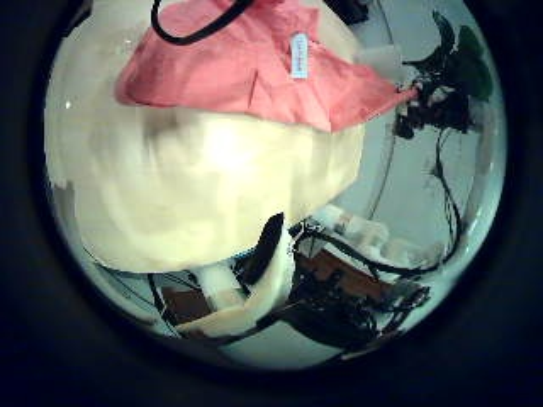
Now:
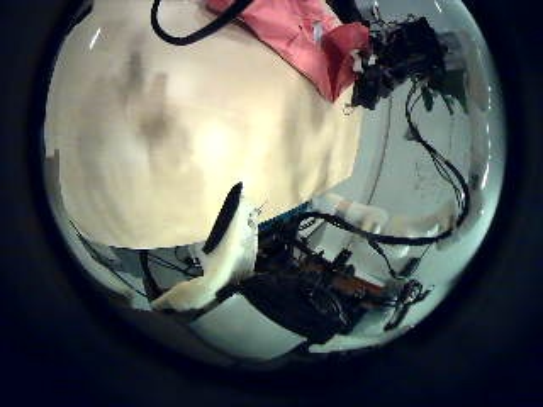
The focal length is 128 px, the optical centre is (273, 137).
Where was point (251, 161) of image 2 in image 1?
[227, 204]
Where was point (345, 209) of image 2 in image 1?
[344, 222]
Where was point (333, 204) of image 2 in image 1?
[333, 217]
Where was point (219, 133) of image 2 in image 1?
[185, 187]
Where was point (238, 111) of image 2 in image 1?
[199, 162]
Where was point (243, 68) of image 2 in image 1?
[194, 113]
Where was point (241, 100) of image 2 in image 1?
[200, 151]
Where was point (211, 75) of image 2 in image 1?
[159, 134]
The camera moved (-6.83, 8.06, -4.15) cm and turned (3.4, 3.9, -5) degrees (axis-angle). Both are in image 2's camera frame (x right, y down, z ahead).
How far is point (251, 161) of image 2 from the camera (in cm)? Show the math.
Same point in image 1: (227, 204)
Lens distortion: too large to triangulate
Depth ~ 23.9 cm
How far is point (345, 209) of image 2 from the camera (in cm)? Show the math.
Same point in image 1: (344, 222)
Lens distortion: too large to triangulate
Depth ~ 40.1 cm
